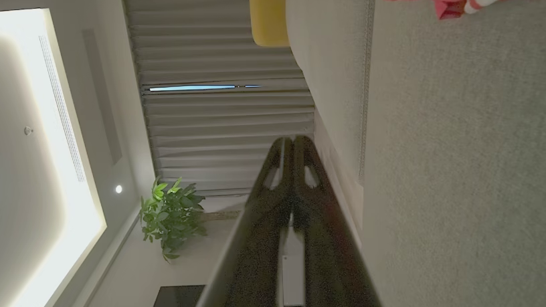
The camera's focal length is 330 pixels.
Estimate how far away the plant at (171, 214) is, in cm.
340.4
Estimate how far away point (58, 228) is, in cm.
295.9
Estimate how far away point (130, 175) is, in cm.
408.7
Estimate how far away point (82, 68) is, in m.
3.168
